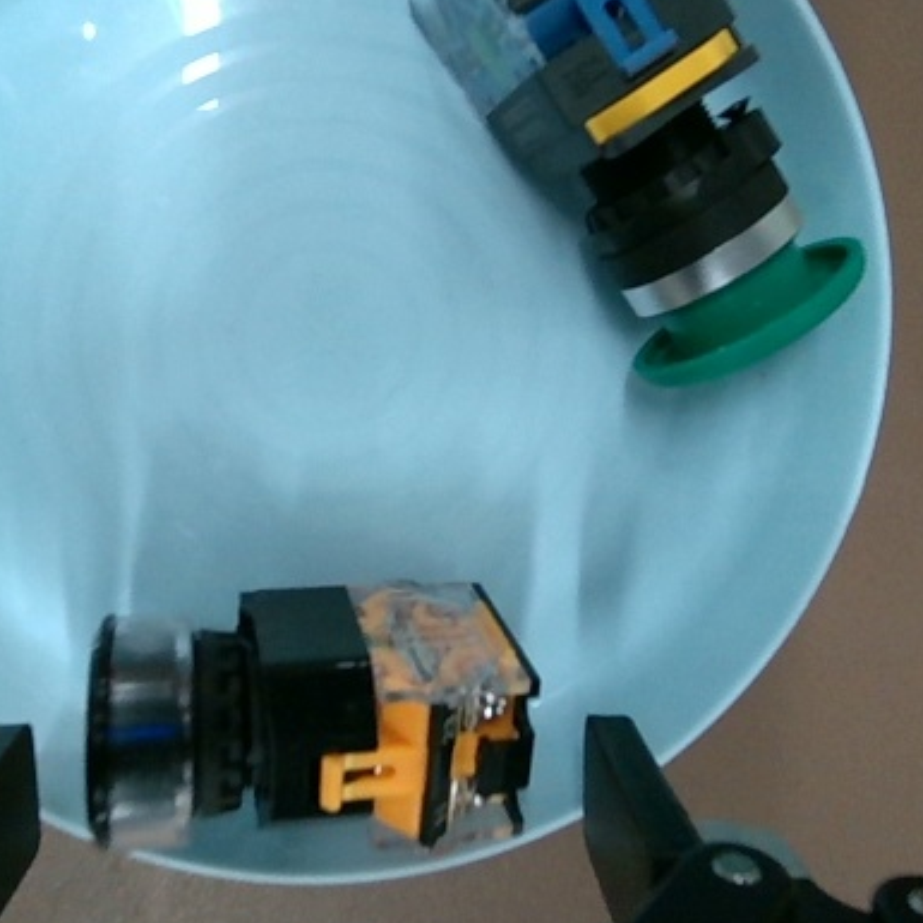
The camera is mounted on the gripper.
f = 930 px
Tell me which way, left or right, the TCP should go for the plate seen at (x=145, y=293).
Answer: left
